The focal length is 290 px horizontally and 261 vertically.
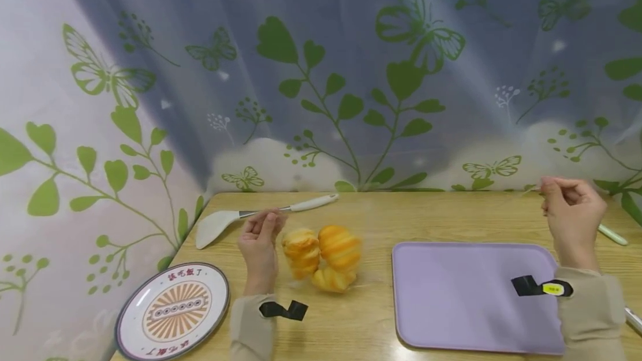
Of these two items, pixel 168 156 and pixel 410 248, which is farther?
pixel 168 156

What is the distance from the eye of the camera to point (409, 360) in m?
0.44

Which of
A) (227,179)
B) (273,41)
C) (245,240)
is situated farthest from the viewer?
(227,179)

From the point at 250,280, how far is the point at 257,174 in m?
0.37

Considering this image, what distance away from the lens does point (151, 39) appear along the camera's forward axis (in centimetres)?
55.2

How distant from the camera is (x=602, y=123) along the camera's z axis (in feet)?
1.69

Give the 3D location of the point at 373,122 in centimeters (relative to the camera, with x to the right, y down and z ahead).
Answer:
(10.8, -13.2, 58.8)

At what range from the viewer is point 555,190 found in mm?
371

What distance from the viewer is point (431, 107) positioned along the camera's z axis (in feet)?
1.76

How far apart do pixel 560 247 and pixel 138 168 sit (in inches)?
27.77

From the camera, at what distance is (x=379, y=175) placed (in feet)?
2.29

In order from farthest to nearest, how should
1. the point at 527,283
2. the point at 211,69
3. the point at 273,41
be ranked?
the point at 211,69, the point at 273,41, the point at 527,283

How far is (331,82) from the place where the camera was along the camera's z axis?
1.760 ft

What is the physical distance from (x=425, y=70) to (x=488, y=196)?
403 millimetres

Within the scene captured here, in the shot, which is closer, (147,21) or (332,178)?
(147,21)

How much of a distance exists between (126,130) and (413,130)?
1.822ft

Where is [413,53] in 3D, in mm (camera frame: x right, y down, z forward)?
(147, -225, 459)

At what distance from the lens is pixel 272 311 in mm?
409

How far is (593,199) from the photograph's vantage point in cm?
34.3

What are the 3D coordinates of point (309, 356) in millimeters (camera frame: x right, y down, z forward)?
(-18, 314, 465)

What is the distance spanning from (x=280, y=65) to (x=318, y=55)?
0.08m

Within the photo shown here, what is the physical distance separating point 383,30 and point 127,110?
496 mm

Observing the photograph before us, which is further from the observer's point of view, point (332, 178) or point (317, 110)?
point (332, 178)
